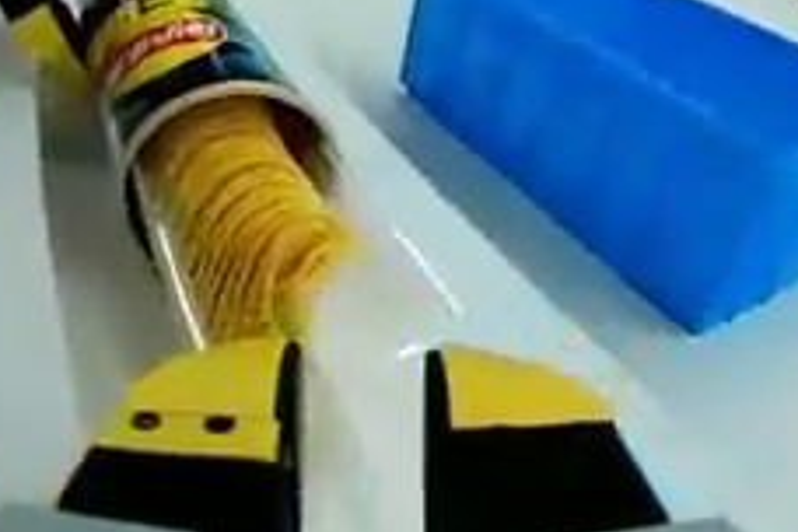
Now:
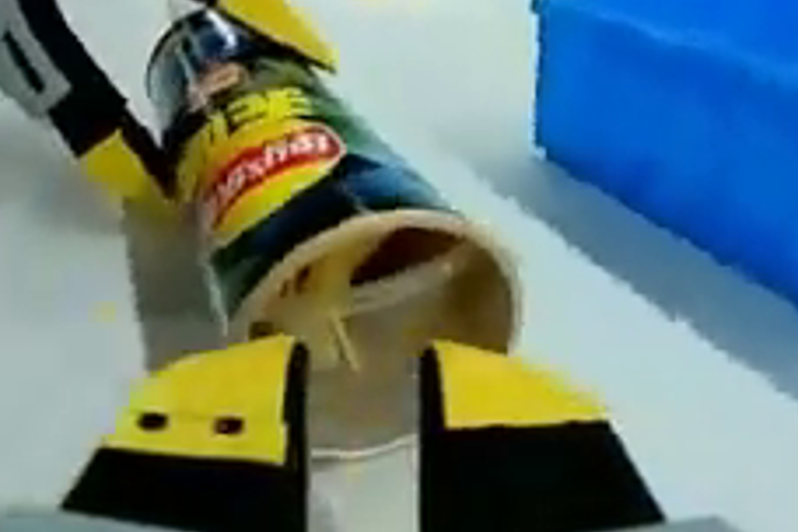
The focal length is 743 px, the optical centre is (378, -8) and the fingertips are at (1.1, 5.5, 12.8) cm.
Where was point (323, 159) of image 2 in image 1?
[209, 40]
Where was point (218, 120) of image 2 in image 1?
[131, 5]
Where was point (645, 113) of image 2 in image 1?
[496, 71]
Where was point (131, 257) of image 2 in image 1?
[39, 107]
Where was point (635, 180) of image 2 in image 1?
[477, 124]
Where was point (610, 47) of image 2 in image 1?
[477, 10]
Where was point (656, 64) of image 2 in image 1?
[513, 32]
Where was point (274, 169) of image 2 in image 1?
[171, 43]
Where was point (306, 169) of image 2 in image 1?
[195, 46]
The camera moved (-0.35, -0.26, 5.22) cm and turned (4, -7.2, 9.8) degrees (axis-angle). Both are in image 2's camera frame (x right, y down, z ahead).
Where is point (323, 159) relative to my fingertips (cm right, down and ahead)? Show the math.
In image 1: (209, 40)
Lens distortion: small
Without the rotation = (209, 40) rotated by (-4, 7.2, -9.8) degrees = (318, 111)
Shift in y = 111 - 159 = -48 px
Pixels from centre = 111 - (-8) = 119 px
Depth = (focal length · move down - pixels from centre · move ahead) / shift = (743 · (-0.26) - 119 · 5.22) / (-48) = (-193.18 - 621.18) / (-48) = -814.36 / (-48) = 17.0 cm
Right of the camera = (x - centre x) · depth / focal length = (323 - 378) · 17.0 / 743 = -1.3 cm
Down from the camera = (y - centre y) · depth / focal length = (159 - (-8)) · 17.0 / 743 = 3.8 cm
From the fingertips = (right, down, depth) - fingertips = (-1.3, 3.8, 17.0) - (1.1, 5.5, 12.8) = (-2.4, -1.7, 4.2) cm
Between the fingers? no
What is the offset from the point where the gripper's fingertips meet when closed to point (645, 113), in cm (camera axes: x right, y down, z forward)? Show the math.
In image 1: (496, 71)
Lens distortion: too large to triangulate
Depth by eye ≈ 26.3 cm
Right of the camera ≈ 10.0 cm
Down from the camera ≈ 4.5 cm
From the fingertips = (right, down, depth) - fingertips = (10.0, 4.5, 26.3) - (1.1, 5.5, 12.8) = (8.9, -1.0, 13.5) cm
Between the fingers? no
